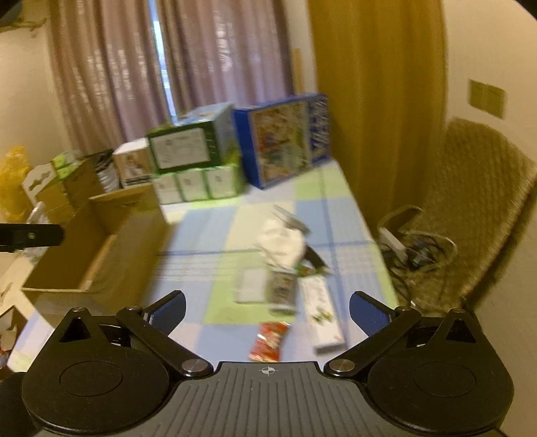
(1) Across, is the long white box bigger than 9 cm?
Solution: no
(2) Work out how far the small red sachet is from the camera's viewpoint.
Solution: roughly 32.8 cm
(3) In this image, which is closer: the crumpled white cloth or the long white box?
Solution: the long white box
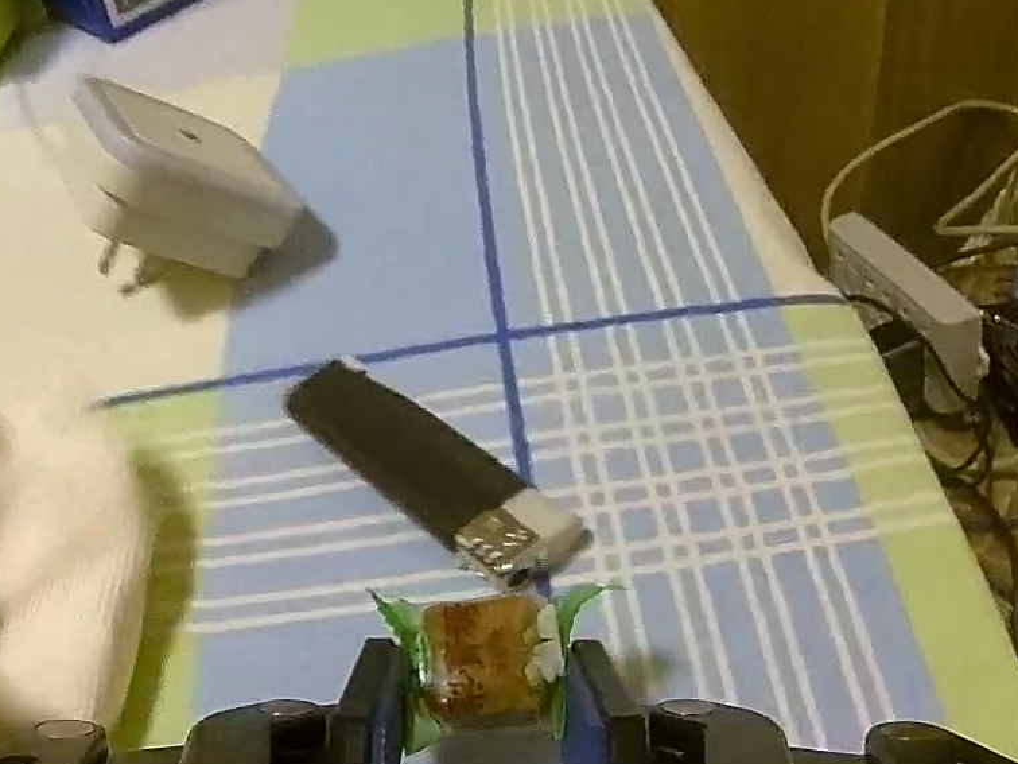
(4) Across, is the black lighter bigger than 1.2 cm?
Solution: yes
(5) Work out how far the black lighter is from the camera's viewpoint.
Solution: roughly 22.4 cm
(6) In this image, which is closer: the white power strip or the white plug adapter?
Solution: the white plug adapter
